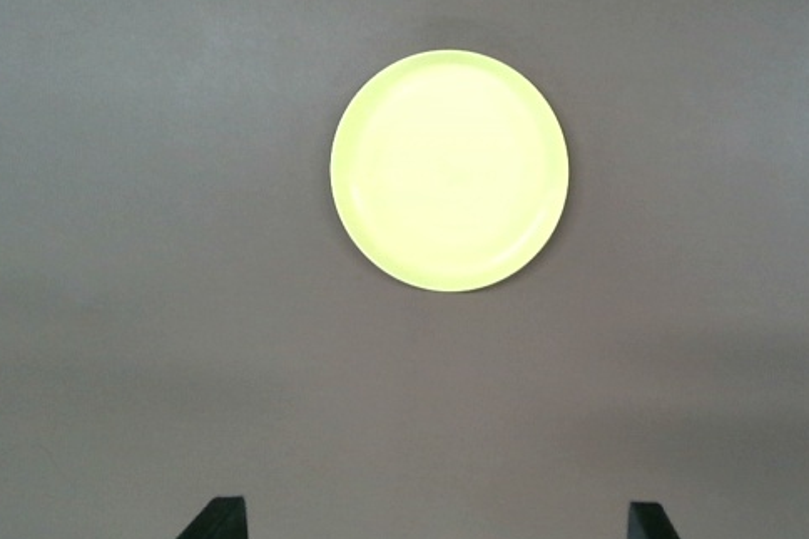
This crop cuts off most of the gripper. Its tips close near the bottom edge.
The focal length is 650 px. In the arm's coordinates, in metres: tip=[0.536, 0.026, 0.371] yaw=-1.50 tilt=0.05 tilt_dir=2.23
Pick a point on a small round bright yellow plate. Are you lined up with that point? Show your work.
Small round bright yellow plate: at (452, 169)
Going straight down, the gripper lands at: (488, 289)
Offset right in the image ≈ -0.027 m
Offset up in the image ≈ 0.097 m
Image right, in the arm's axes = (cos(yaw), sin(yaw)) = (cos(-1.50), sin(-1.50)) = (0.071, -0.997)
Image up, in the arm's axes = (-sin(yaw), cos(yaw)) = (0.997, 0.071)
Move = offset right · image right + offset up · image up = -0.027 · (0.071, -0.997) + 0.097 · (0.997, 0.071) = (0.095, 0.034) m
Goal = tip + move = (0.536, 0.026) + (0.095, 0.034) = (0.631, 0.060) m
Length of the move = √(0.095² + 0.034²) = 0.101 m
Lined up (within 0.02 m)? 0.101 ≥ 0.02, so no
